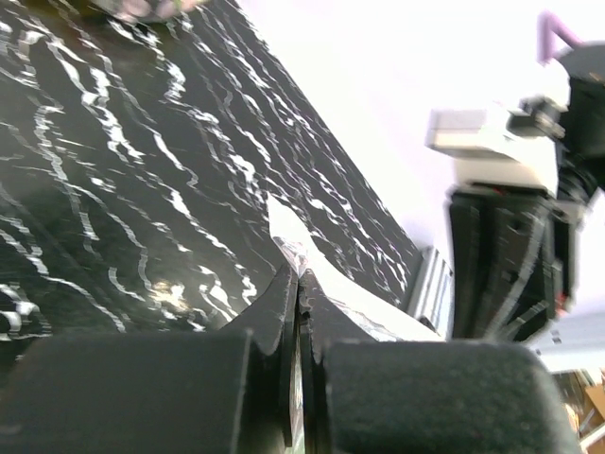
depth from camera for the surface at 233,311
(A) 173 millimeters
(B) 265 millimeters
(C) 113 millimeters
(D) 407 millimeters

(D)

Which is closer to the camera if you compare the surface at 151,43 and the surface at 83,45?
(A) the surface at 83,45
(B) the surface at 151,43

(A)

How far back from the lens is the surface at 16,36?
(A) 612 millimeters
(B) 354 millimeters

(B)

